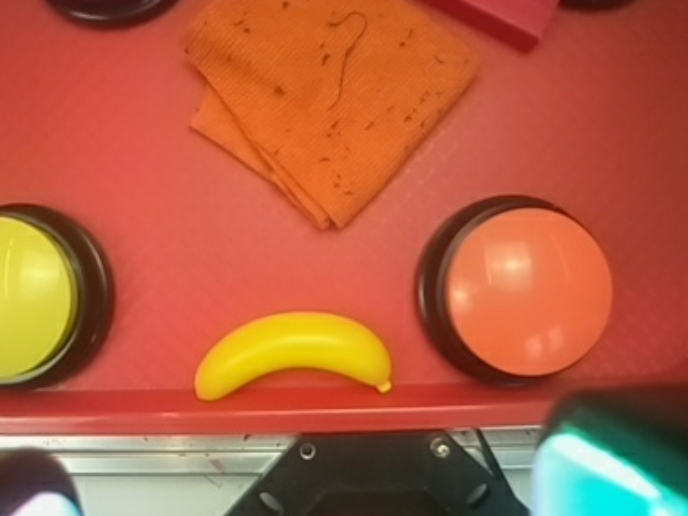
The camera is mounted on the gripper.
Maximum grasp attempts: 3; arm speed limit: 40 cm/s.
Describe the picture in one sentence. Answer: A robot gripper is over a red surface holding a toy banana, a folded orange cloth with dark specks, and round domed buttons with black bases.
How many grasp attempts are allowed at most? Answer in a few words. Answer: 3 attempts
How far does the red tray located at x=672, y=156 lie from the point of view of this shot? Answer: roughly 296 mm
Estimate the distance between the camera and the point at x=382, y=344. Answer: roughly 279 mm
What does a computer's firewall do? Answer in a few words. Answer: Filters network traffic
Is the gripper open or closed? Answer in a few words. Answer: It is open.
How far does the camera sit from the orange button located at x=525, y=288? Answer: roughly 252 mm
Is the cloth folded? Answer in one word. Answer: Yes
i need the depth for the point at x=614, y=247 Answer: roughly 290 mm
